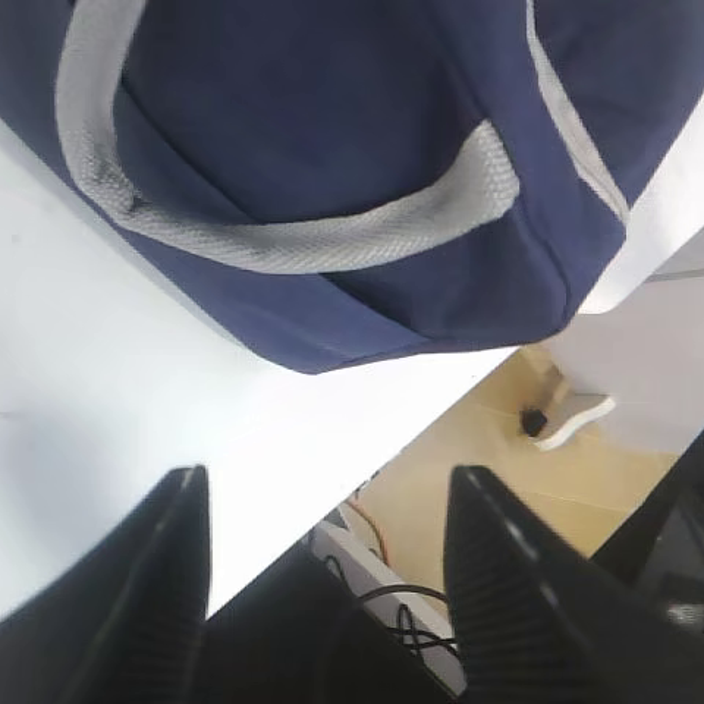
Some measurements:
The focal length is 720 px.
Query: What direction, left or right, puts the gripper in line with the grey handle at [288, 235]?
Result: Left.
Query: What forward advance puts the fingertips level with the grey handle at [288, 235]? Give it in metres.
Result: 0.087 m.
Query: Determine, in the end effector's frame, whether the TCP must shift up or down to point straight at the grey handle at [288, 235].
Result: Up.
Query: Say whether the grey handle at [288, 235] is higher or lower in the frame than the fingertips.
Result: Higher.
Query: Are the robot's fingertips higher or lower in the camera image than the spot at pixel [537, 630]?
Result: Higher.
